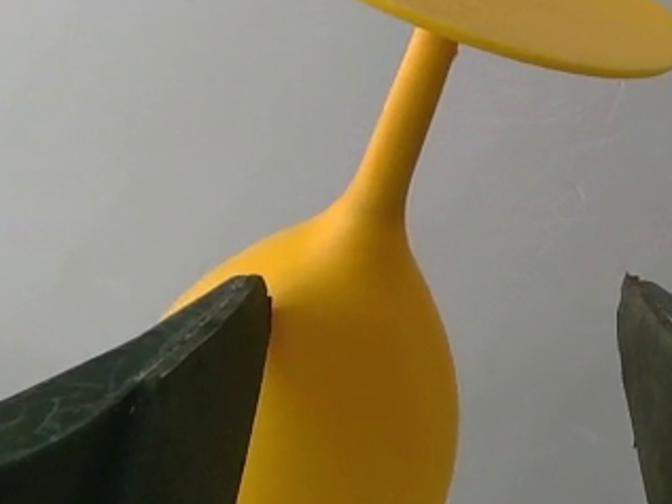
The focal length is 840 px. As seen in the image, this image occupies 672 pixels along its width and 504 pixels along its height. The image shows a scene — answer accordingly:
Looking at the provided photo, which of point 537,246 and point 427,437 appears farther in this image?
point 537,246

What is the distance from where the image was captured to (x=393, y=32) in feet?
2.123

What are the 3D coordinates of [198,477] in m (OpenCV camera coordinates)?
(-0.018, 0.030, 0.117)

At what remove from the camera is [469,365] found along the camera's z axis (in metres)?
0.739

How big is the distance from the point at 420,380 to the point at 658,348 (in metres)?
0.061

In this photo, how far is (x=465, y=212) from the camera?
69.5 centimetres

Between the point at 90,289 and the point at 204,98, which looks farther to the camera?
the point at 90,289

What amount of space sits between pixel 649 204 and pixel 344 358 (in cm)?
59.2

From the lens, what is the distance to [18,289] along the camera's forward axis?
0.735 m

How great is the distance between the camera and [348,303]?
0.159m

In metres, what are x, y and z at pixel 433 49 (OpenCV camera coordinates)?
(0.017, -0.034, 0.139)

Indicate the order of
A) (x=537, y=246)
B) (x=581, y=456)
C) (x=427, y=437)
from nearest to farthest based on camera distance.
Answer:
(x=427, y=437)
(x=537, y=246)
(x=581, y=456)

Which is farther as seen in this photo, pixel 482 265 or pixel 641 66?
pixel 482 265

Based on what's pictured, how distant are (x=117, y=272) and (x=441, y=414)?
58.5cm

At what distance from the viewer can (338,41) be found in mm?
652

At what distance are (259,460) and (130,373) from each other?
0.210ft

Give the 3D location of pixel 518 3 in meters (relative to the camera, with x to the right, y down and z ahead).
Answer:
(0.028, -0.038, 0.123)

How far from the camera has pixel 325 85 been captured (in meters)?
0.663

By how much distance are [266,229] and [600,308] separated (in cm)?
29.8

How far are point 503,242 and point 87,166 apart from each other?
1.133 ft

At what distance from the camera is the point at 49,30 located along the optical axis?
2.179 ft

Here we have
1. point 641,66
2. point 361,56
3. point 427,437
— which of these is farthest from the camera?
point 361,56

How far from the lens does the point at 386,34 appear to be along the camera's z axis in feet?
2.126
